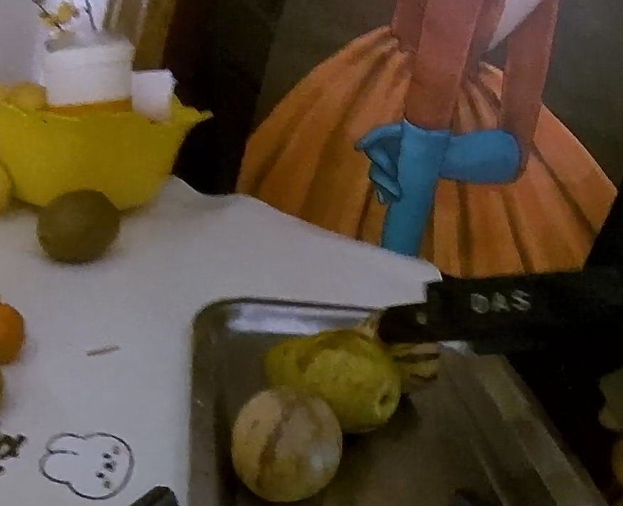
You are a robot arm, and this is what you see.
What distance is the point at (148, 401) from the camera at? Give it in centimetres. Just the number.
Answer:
24.8
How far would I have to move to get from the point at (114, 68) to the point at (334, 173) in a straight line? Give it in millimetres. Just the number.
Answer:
439
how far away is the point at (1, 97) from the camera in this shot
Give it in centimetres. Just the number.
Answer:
42.2
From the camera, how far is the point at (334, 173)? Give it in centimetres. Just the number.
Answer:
80.8
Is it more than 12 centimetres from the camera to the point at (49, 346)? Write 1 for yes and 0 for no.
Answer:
1
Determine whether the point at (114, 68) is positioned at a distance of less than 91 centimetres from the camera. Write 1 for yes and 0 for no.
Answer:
1
